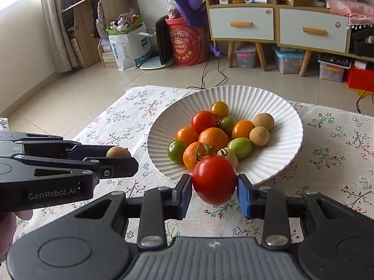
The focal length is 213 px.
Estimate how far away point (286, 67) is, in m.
1.109
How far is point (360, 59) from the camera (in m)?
0.865
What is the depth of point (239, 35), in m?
1.062
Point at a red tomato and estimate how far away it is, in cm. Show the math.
Location: (214, 180)
Opposite edges: (203, 157), (226, 201)
Apparent span = √((226 − 203)² + (201 − 157)²) = 50 px
Actual span ≈ 3.3 cm
Distance from the camera = focal length × actual span ÷ apparent span = 213 × 3.3 ÷ 50 = 14.1 cm
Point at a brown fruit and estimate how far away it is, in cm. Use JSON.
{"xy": [118, 151], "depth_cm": 17.7}
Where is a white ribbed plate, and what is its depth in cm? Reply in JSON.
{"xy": [275, 110], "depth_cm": 30.0}
